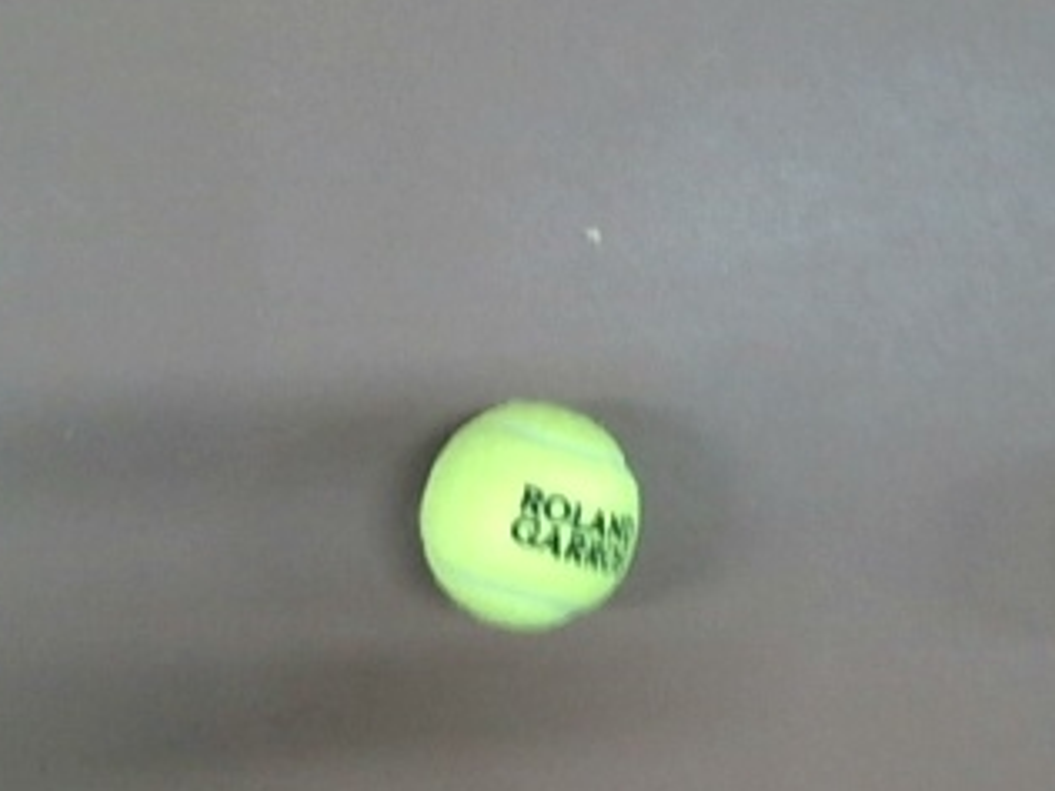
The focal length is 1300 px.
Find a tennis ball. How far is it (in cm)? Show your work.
Pixel: (529, 502)
Endpoints: (530, 405), (530, 629)
Apparent size = 629 - 405 = 224 px
Actual size ≈ 6.7 cm
Depth = focal length * actual size / apparent size = 1300 * 6.7 / 224 = 38.9 cm
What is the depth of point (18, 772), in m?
0.436
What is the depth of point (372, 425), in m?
0.425
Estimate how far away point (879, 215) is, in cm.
42.2
